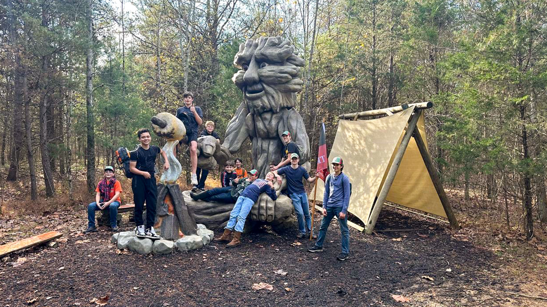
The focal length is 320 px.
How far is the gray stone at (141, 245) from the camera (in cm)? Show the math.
Endpoints: (127, 244), (152, 249)
True size ≈ 30.2 cm
Size in the image = √((152 − 127)² + (249 − 244)²) = 25 px
Depth = focal length × true size ÷ size in the image = 320 × 30.2 ÷ 25 = 386.6 cm
